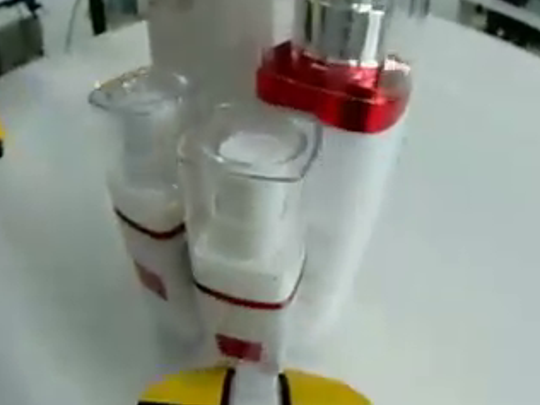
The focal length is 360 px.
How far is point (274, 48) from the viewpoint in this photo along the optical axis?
0.093m

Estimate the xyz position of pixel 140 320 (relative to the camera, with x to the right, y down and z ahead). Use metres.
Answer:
(-0.065, 0.060, 0.169)

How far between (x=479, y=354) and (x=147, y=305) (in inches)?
7.05

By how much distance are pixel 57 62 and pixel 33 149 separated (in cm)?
26.5

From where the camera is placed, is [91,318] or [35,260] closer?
[91,318]

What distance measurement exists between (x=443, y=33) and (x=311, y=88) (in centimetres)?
78.8

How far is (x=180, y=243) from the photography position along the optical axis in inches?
4.22

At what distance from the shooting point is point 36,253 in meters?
0.194

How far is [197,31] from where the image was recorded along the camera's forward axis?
0.333 ft

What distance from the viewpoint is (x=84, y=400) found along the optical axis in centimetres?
13.3

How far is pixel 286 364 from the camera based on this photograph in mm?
157

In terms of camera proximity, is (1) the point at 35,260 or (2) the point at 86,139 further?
(2) the point at 86,139

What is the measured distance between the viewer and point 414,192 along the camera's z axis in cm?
25.5

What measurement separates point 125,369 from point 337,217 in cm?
12.4

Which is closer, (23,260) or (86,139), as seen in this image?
(23,260)

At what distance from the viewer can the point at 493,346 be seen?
0.529 feet

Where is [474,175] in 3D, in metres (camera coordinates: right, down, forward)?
(0.177, -0.024, 0.278)

